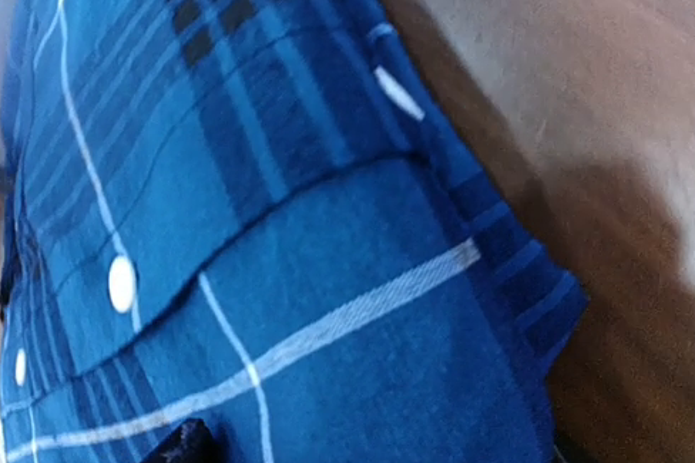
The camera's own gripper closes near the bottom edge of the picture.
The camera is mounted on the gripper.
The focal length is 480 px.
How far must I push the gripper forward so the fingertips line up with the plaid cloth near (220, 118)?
Around 23 millimetres forward.
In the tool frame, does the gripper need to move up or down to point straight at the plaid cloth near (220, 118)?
Shift up.
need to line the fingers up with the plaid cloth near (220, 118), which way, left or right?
left
